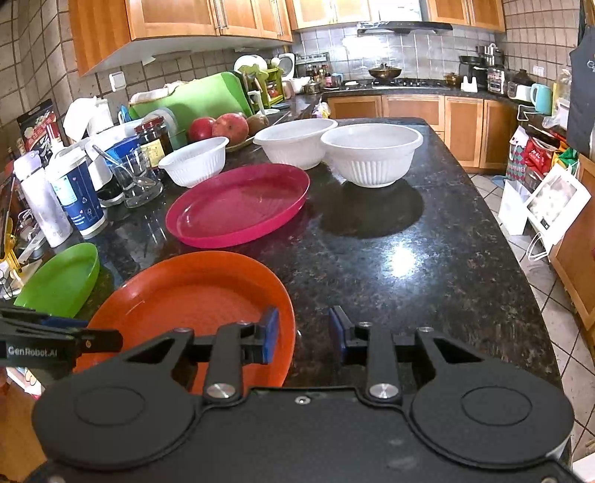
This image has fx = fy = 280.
> Please compare pixel (172, 81) and pixel (398, 86) and say which is nearer to the camera.
pixel (172, 81)
> From where the camera is, is pixel (163, 247) the more distant one compared to pixel (199, 325)?
yep
> Give me the range from the camera to pixel (82, 279). Roughly is fine. Spell it out.
two hundred eighty-four millimetres
> i need the depth for pixel (359, 236)
Roughly is fine. Spell it out.
two hundred seventy-one millimetres
> Find the depth of pixel (443, 57). Roughly is fine. Spell it out.
two thousand two hundred seventy-nine millimetres
> how far is pixel (199, 325) from pixel (82, 279) in real life
Roughly is fine. Spell it out.
two hundred thirty-one millimetres
> Estimate the real-world distance between pixel (443, 57) and pixel (398, 86). Roughly is fine. Spell it out.
eight hundred forty-nine millimetres
> how far is it pixel (172, 81) to pixel (163, 247)
Roughly is fine. Spell it out.
one thousand four hundred sixty millimetres
